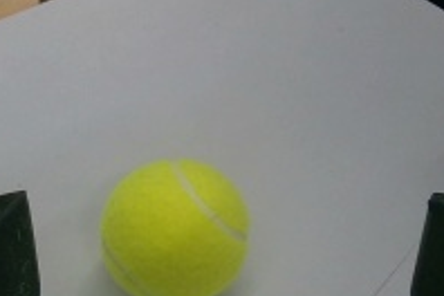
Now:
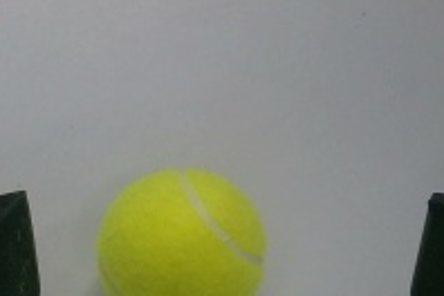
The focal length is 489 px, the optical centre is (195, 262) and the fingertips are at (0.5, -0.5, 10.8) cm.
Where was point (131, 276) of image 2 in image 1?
[130, 249]
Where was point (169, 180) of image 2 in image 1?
[162, 167]
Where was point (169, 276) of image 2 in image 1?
[163, 248]
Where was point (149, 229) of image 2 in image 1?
[144, 207]
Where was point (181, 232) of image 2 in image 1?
[173, 209]
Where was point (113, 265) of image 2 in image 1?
[114, 241]
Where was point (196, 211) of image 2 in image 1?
[185, 191]
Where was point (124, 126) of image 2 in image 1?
[122, 130]
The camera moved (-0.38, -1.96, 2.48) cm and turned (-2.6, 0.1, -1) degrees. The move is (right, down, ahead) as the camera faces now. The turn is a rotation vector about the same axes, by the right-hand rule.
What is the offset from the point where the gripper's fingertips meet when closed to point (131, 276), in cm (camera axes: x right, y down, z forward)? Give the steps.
Same point in image 1: (130, 249)
Lens distortion: small
With the camera's turn undone = (130, 249) rotated by (2.6, -0.1, 1) degrees = (129, 226)
Shift in y = 226 − 276 = -50 px
Pixels from centre = 226 − 262 = -36 px
Depth = (focal length × move down − pixels from centre × move ahead) / shift = (489 × (-1.96) − (-36) × 2.48) / (-50) = (-958.44 − (-89.28)) / (-50) = -869.16 / (-50) = 17.4 cm
Right of the camera = (x − centre x) × depth / focal length = (131 − 195) × 17.4 / 489 = -2.3 cm
Down from the camera = (y − centre y) × depth / focal length = (276 − 262) × 17.4 / 489 = 0.5 cm
Offset = (right, down, depth) − fingertips = (-2.3, 0.5, 17.4) − (0.5, -0.5, 10.8) = (-2.8, 1.0, 6.6) cm
Between the fingers? no
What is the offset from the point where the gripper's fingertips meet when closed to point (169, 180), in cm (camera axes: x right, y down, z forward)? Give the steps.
Same point in image 1: (162, 167)
Lens distortion: small
With the camera's turn undone = (162, 167) rotated by (2.6, -0.1, 1) degrees = (163, 143)
Shift in y = 143 − 180 = -37 px
Pixels from centre = 143 − 262 = -119 px
Depth = (focal length × move down − pixels from centre × move ahead) / shift = (489 × (-1.96) − (-119) × 2.48) / (-37) = (-958.44 − (-295.12)) / (-37) = -663.32 / (-37) = 17.9 cm
Right of the camera = (x − centre x) × depth / focal length = (169 − 195) × 17.9 / 489 = -1.0 cm
Down from the camera = (y − centre y) × depth / focal length = (180 − 262) × 17.9 / 489 = -3.0 cm
Offset = (right, down, depth) − fingertips = (-1.0, -3.0, 17.9) − (0.5, -0.5, 10.8) = (-1.5, -2.5, 7.1) cm
Between the fingers? no
